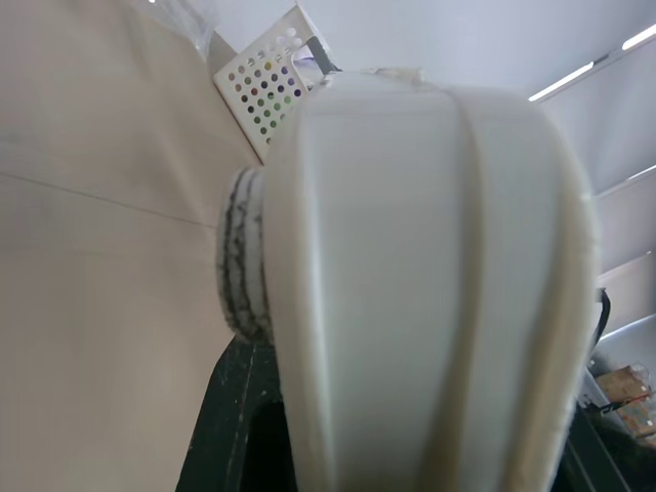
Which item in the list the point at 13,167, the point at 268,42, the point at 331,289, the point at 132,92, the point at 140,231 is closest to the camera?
the point at 331,289

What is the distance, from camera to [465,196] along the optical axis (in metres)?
0.055

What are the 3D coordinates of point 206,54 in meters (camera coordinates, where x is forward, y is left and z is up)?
(0.567, 0.172, 0.272)

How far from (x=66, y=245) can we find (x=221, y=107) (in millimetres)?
367

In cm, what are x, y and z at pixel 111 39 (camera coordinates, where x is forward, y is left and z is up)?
(34.0, 18.5, 17.7)

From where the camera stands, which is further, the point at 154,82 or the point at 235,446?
the point at 154,82

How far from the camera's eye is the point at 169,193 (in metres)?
0.301

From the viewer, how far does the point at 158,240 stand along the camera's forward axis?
0.855 ft

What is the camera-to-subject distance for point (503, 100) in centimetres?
6.5

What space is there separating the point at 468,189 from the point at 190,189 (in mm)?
310

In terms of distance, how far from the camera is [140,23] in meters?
0.417

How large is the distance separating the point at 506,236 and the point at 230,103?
1.731ft

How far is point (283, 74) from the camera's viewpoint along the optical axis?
0.504 meters

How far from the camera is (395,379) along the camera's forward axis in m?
0.056

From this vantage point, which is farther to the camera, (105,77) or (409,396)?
(105,77)

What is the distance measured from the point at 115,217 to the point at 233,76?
1.143 feet

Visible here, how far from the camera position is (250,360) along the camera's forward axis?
7.0 centimetres

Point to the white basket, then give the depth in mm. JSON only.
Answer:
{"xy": [268, 87], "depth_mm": 511}
